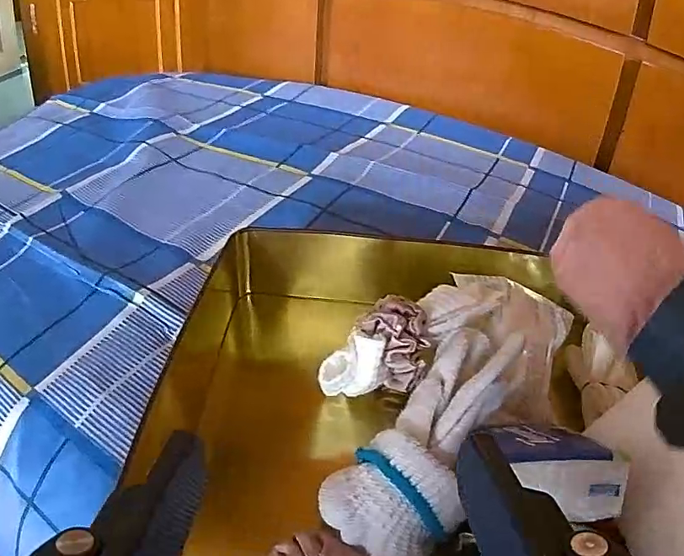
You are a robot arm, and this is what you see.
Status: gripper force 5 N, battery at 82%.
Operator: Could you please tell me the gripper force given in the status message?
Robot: 5 N
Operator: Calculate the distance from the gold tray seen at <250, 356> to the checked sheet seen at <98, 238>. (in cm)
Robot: Just about 17.5 centimeters.
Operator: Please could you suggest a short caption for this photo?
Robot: Assorted items in a container on a bed
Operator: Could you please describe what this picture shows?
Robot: A shiny gold container holding white gloves, a scrunchie, a small box and other items sits on a bed, with dark gripper jaws in the foreground and a blurry pinkish shape at the right.
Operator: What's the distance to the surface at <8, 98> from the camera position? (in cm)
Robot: Close to 264.8 centimeters.
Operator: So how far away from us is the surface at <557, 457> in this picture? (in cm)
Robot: I'd estimate 16.6 centimeters.
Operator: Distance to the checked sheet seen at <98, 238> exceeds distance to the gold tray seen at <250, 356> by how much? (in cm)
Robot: The checked sheet seen at <98, 238> is 7.9 centimeters farther back.
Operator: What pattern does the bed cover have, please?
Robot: Checked, or plaid
